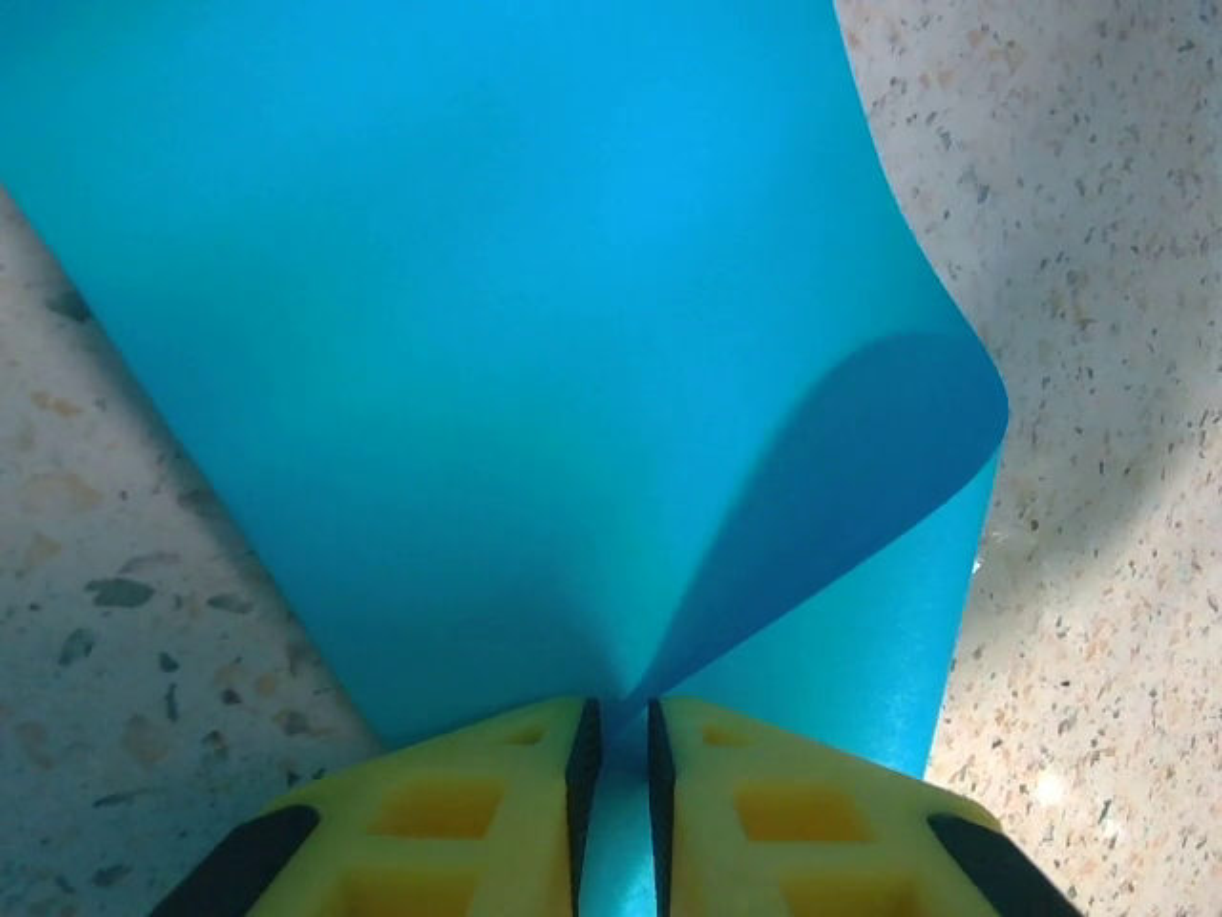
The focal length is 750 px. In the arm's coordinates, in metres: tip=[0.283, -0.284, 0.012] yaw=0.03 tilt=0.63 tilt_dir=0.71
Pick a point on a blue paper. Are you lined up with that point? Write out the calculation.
Blue paper: at (541, 319)
Where the gripper would land if lowered straight down: (614, 725)
Offset right in the picture ≈ -0.009 m
Offset up in the picture ≈ 0.050 m
Picture right, in the arm's axes = (cos(yaw), sin(yaw)) = (cos(0.03), sin(0.03)) = (1.000, 0.030)
Picture up, in the arm's axes = (-sin(yaw), cos(yaw)) = (-0.030, 1.000)
Move = offset right · picture right + offset up · picture up = -0.009 · (1.000, 0.030) + 0.050 · (-0.030, 1.000) = (-0.010, 0.050) m
Goal = tip + move = (0.283, -0.284) + (-0.010, 0.050) = (0.273, -0.234) m
Length of the move = √((-0.010)² + 0.050²) = 0.051 m
Lined up (within 0.02 m)? 0.051 ≥ 0.02, so no
